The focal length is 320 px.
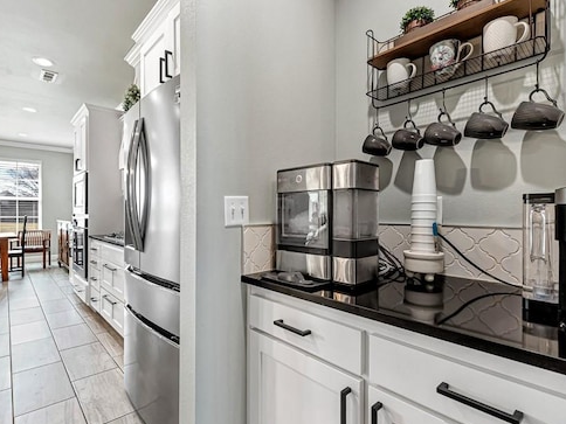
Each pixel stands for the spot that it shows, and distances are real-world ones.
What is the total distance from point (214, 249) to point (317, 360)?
1.69ft

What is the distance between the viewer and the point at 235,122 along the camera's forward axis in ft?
4.08

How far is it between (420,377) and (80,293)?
426cm

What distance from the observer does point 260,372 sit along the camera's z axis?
1227 millimetres

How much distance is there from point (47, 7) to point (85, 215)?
7.37ft

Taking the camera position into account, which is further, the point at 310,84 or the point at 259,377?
the point at 310,84

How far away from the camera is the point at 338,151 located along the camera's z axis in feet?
5.64

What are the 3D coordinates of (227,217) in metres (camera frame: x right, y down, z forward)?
(-0.22, 0.02, 1.22)

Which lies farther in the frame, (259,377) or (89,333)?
(89,333)

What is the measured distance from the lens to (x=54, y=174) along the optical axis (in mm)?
7153

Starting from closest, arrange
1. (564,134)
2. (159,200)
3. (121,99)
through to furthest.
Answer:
(564,134) < (159,200) < (121,99)

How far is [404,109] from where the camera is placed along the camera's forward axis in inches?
59.1

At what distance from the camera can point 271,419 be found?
3.88ft

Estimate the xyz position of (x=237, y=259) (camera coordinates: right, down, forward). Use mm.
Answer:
(-184, 190, 1271)

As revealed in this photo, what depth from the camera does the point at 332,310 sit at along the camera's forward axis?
3.26 ft

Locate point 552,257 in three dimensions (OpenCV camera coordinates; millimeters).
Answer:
(756, 127, 952)

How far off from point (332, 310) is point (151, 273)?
1.02 meters

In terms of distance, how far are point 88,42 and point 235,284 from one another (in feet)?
9.18

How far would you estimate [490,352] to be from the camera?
702 millimetres

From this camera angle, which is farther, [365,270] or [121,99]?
[121,99]

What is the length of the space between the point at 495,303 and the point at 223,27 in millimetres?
1324

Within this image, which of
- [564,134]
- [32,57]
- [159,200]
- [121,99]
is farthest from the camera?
[121,99]

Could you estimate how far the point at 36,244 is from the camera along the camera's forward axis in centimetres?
613
